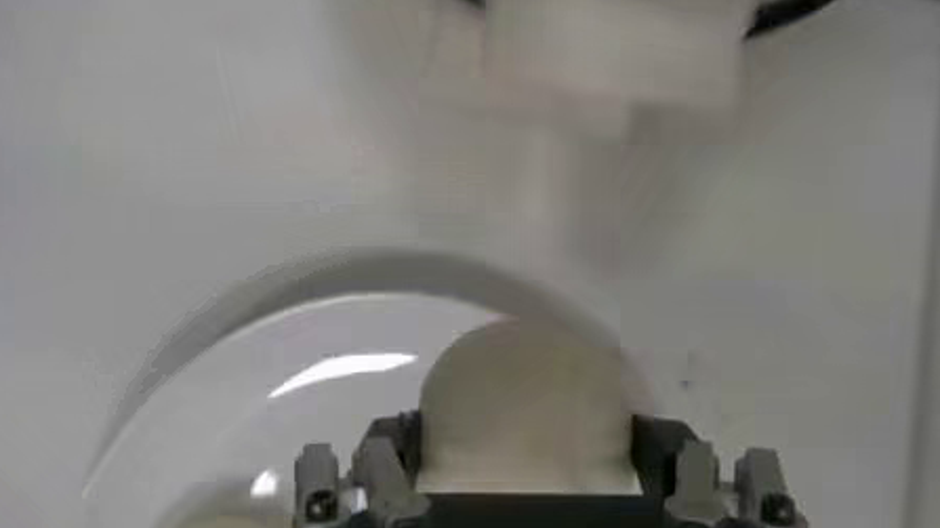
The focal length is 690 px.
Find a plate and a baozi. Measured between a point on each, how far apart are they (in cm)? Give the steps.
Plate: pixel (236, 383), depth ~ 35.6 cm
Baozi: pixel (526, 409), depth ~ 20.8 cm
Offset across the image ~ 14.4 cm
Depth offset = 35.6 - 20.8 = 14.8 cm
Distance = sqrt(offset across the image**2 + depth offset**2) = sqrt(14.4**2 + 14.8**2) = 20.6 cm
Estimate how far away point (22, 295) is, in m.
0.36
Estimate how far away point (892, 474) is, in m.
0.42
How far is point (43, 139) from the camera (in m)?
0.37
